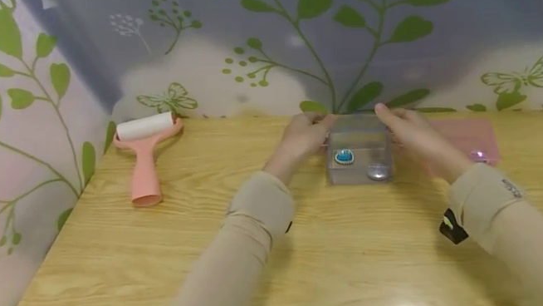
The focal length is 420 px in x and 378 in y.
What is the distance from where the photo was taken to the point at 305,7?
21.77 inches

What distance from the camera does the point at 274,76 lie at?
0.696m

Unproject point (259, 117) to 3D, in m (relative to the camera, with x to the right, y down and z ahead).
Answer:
(-0.023, -0.077, 0.819)

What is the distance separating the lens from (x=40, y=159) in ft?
2.166

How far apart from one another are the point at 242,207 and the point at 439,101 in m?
0.414

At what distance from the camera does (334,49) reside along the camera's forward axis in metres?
0.611

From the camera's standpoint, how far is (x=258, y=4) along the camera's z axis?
1.846ft

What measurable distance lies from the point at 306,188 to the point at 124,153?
363 mm

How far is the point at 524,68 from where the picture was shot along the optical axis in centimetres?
58.8

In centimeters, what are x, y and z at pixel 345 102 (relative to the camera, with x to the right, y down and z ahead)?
(13.0, -9.9, 72.8)

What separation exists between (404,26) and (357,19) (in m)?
0.069

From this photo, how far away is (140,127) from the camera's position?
0.784 meters

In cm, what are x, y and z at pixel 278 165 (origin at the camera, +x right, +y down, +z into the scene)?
(1.0, 1.6, 53.3)

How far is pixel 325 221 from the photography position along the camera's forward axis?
2.067 ft

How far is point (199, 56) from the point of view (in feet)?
2.236

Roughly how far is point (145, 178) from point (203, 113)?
179 millimetres
